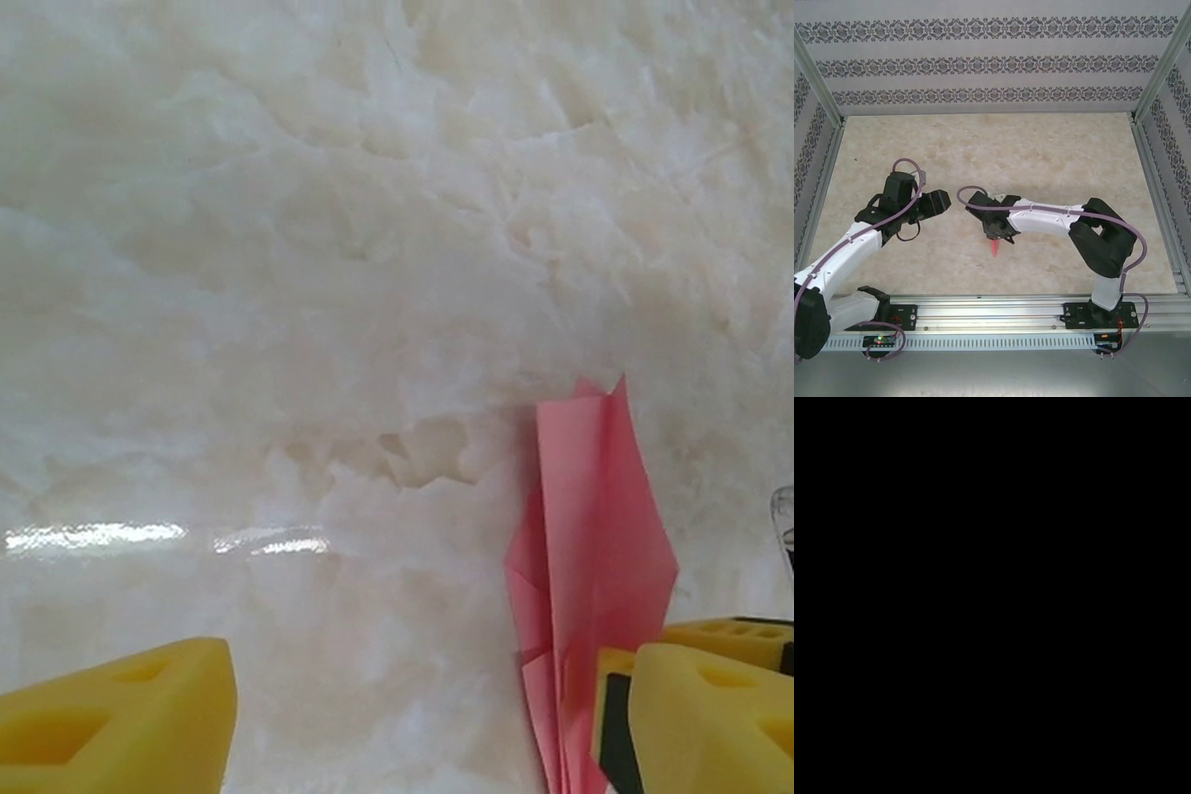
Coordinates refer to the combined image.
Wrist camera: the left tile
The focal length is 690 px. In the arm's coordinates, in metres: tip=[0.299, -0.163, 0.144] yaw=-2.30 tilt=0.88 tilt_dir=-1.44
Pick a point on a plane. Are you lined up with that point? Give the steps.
Plane: pixel (589, 557)
Spot straight below the gripper: (150, 601)
Error right in the picture ~ 0.172 m
Error up in the picture ~ 0.010 m
Picture right, in the arm's axes = (cos(yaw), sin(yaw)) = (cos(-2.30), sin(-2.30)) = (-0.666, -0.746)
Picture up, in the arm's axes = (-sin(yaw), cos(yaw)) = (0.746, -0.666)
Move = error right * picture right + error up * picture up = 0.172 * (-0.666, -0.746) + 0.010 * (0.746, -0.666) = (-0.107, -0.135) m
Goal = tip + move = (0.299, -0.163) + (-0.107, -0.135) = (0.192, -0.298) m
Distance to move = sqrt((-0.107)**2 + (-0.135)**2) = 0.172 m
Lined up (within 0.02 m)? 0.172 >= 0.02, so no
